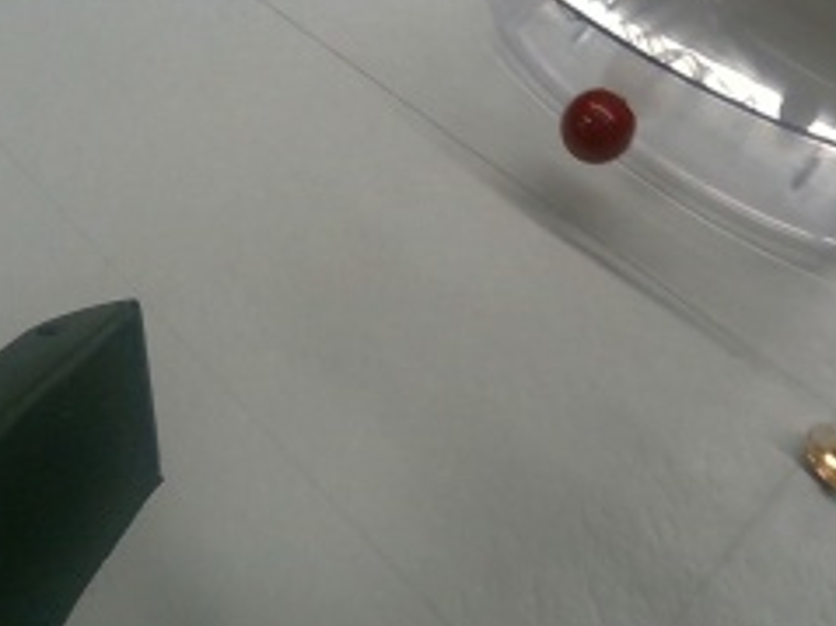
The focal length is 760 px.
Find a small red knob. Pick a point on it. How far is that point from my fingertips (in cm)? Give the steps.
Where the fingertips would meet: pixel (510, 326), depth ≈ 11.2 cm
Small red knob: pixel (596, 124), depth ≈ 17.1 cm
Ahead = object depth - fingertip depth = 17.1 - 11.2 = 5.9 cm
Right of the fingertips ≈ 2.4 cm
Down from the fingertips ≈ -4.2 cm
Straight-line distance = √(ahead² + right² + down²) = √(5.9² + 2.4² + (-4.2)²) = 7.6 cm
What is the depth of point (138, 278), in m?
0.205
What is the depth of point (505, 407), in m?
0.178
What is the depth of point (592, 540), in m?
0.162
